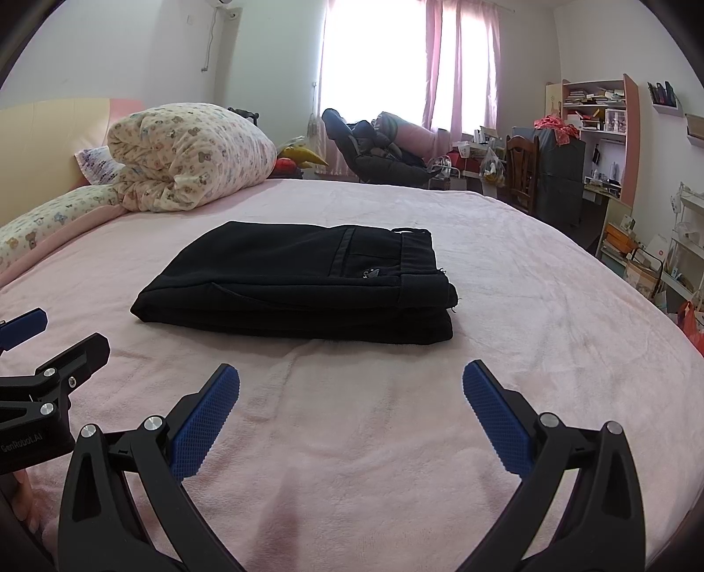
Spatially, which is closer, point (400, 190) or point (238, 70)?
point (400, 190)

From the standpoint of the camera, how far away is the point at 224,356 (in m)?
0.206

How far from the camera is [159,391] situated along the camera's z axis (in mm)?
158

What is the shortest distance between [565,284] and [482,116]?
2.605m

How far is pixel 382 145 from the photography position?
5.165 ft

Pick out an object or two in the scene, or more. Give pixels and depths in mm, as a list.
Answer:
- pink bed sheet [549,317]: 281 mm

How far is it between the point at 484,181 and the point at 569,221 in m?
0.772

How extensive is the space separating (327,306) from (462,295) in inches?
7.55

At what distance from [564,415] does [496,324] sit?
0.134m

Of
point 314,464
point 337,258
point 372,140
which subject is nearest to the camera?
point 314,464

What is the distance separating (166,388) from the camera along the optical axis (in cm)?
16.3

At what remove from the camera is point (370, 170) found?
1.595m

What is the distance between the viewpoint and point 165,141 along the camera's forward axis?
0.581 metres

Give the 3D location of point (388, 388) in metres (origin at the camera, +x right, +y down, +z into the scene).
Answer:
(0.028, 0.076, 0.190)

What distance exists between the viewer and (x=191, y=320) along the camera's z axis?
0.733 ft

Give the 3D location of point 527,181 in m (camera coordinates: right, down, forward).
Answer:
(1.251, -0.745, 1.519)

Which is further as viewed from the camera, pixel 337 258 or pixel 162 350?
pixel 337 258

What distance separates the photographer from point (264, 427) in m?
0.154
